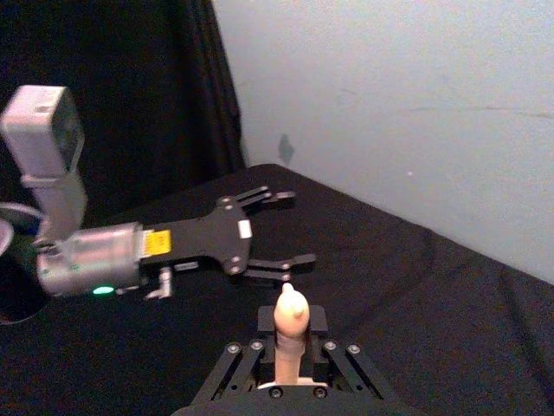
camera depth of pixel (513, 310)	34 centimetres.
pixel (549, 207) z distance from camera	35 centimetres.
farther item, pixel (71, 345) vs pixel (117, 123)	Pixel (117, 123).
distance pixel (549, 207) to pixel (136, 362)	46 centimetres.
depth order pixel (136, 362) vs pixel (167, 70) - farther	Pixel (167, 70).
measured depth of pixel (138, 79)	78 centimetres.
